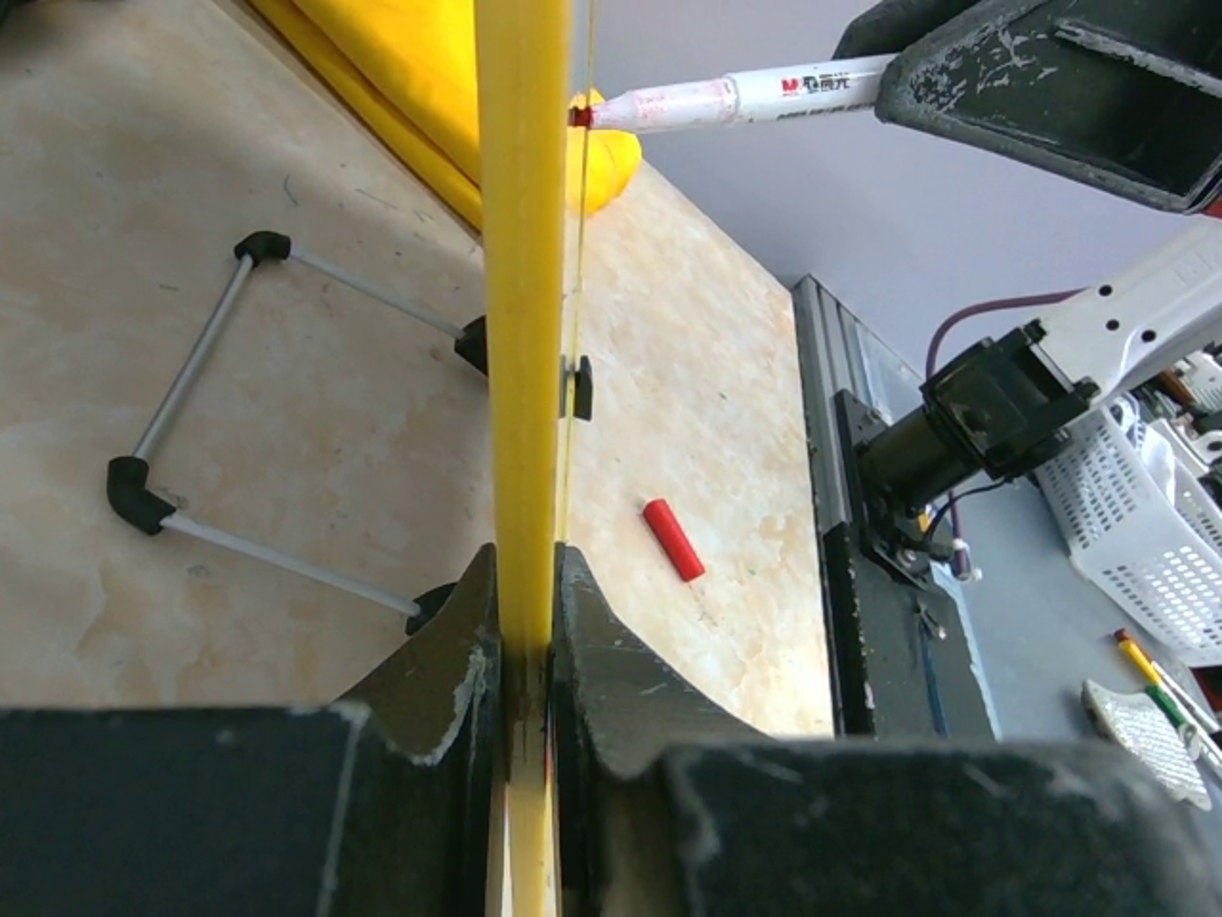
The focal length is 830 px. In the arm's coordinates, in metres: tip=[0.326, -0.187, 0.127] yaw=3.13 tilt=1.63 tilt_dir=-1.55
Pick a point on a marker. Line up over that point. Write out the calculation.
Marker: pixel (825, 86)
Spot straight below the gripper: (290, 788)
Error right in the picture ~ 0.020 m
Error up in the picture ~ 0.075 m
Picture right, in the arm's axes = (cos(yaw), sin(yaw)) = (cos(3.13), sin(3.13)) = (-1.000, 0.012)
Picture up, in the arm's axes = (-sin(yaw), cos(yaw)) = (-0.012, -1.000)
Move = error right * picture right + error up * picture up = 0.020 * (-1.000, 0.012) + 0.075 * (-0.012, -1.000) = (-0.021, -0.075) m
Goal = tip + move = (0.326, -0.187) + (-0.021, -0.075) = (0.305, -0.262) m
Distance to move = sqrt((-0.021)**2 + (-0.075)**2) = 0.078 m
Lined up already (within 0.02 m)? 0.078 >= 0.02, so no
